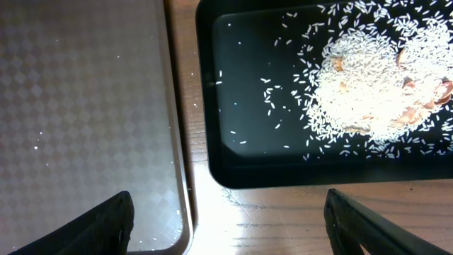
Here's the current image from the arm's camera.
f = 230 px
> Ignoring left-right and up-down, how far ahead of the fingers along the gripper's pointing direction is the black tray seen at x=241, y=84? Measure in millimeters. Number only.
175
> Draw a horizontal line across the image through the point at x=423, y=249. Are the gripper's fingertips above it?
yes
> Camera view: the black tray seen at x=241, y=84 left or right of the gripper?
right
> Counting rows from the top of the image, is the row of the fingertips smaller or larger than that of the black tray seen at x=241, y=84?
larger
